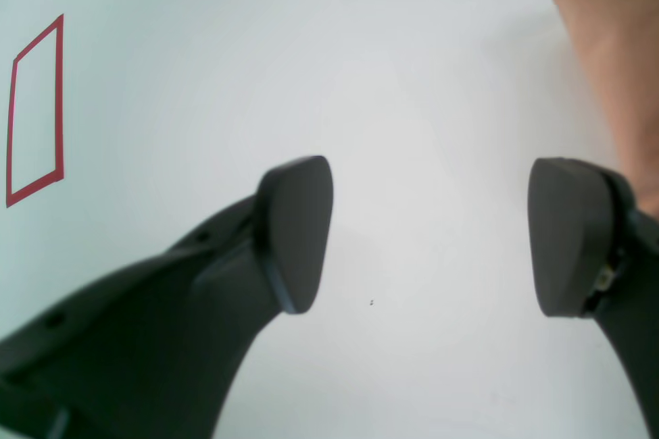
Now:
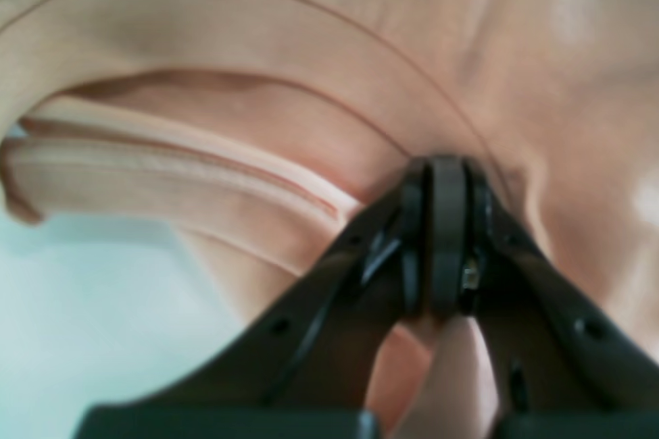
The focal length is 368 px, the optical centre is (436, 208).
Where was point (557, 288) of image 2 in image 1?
on the gripper
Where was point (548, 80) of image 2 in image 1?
out of view
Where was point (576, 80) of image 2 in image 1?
out of view
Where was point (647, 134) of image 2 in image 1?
out of view
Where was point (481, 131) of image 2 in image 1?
out of view
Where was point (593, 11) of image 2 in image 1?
out of view
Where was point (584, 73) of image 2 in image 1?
out of view
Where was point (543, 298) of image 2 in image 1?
on the gripper
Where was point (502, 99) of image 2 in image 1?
out of view
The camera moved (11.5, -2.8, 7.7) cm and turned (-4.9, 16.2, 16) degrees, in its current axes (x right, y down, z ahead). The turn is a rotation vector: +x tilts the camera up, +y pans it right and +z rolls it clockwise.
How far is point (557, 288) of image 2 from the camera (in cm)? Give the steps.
In image 1: it moves with the camera, so can't triangulate
Depth by eye ~ 7.0 cm
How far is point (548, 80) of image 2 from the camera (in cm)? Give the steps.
In image 1: out of view, so can't triangulate
Depth by eye ~ 11.5 cm
